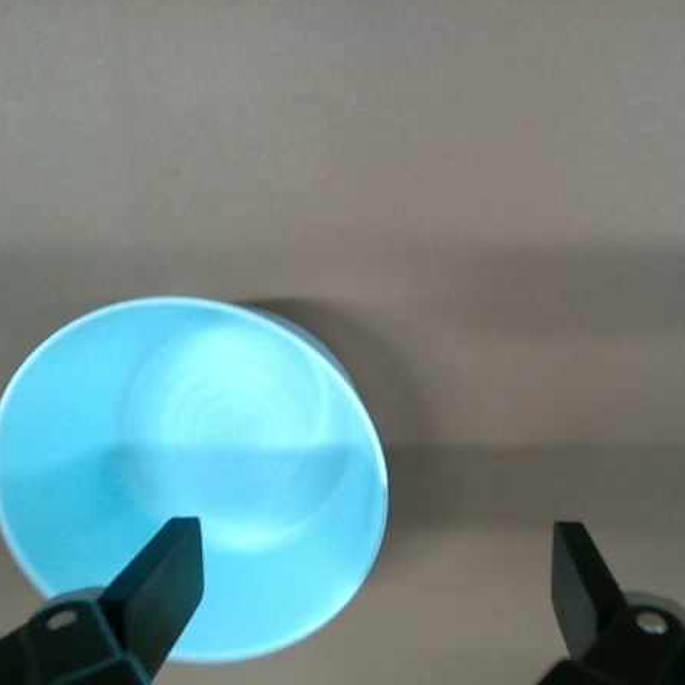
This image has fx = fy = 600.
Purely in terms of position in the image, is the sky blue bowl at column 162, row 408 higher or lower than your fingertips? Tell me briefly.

The sky blue bowl at column 162, row 408 is higher in the image.

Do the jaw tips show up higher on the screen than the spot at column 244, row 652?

Yes.

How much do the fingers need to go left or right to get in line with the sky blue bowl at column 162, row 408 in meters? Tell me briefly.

Around 0.084 m to the left.

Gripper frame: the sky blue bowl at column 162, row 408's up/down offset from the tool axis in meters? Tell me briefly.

Roughly 0.020 m up.

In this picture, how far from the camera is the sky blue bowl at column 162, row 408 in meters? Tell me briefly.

Approximately 0.218 m.

